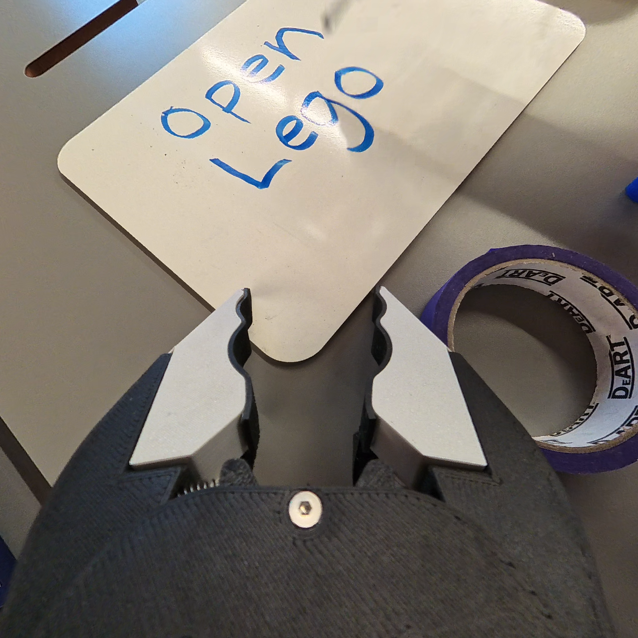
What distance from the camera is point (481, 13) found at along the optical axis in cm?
20.7

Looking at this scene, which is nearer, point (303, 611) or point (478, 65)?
point (303, 611)

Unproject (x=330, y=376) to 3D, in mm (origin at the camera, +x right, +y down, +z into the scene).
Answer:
(6, 29, 144)

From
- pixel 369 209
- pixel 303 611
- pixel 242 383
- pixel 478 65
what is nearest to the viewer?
pixel 303 611

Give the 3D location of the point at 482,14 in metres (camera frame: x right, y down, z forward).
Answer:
(0.121, -0.227, 0.207)

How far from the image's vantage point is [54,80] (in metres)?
0.21

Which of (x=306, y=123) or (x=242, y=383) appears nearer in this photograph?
(x=242, y=383)

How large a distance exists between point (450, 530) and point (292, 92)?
248mm

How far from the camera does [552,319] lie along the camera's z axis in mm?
146

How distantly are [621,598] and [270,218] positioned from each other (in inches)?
9.23

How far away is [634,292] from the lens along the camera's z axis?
122 mm

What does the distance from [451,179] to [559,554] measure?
0.587 feet

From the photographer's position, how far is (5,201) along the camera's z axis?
0.18 meters

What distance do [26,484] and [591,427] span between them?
299 mm

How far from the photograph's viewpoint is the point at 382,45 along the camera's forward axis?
20.3 cm

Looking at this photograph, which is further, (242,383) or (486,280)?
(486,280)

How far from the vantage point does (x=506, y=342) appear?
0.14 m

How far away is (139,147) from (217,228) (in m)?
0.09

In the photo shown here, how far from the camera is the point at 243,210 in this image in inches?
6.72

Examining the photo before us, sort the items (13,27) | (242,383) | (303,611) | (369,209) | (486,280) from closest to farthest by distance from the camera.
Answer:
(303,611) → (242,383) → (486,280) → (369,209) → (13,27)

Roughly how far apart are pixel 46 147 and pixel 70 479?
250 millimetres

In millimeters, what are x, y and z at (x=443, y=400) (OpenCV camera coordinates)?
(33, 22, 76)

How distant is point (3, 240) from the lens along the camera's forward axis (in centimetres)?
17.3
